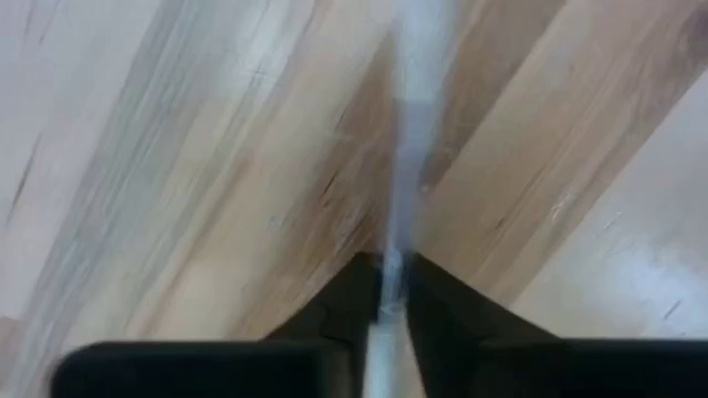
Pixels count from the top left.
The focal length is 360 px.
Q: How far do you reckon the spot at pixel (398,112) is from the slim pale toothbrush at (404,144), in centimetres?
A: 0.8 cm
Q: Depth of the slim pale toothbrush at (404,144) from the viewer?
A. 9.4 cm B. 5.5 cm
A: A
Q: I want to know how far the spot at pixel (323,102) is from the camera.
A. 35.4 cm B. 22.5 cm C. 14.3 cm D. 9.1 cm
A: D
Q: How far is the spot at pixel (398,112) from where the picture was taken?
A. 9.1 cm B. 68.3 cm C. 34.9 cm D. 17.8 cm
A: A
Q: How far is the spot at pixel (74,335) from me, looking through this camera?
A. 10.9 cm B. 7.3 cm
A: A
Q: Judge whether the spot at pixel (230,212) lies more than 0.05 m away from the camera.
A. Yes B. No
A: A
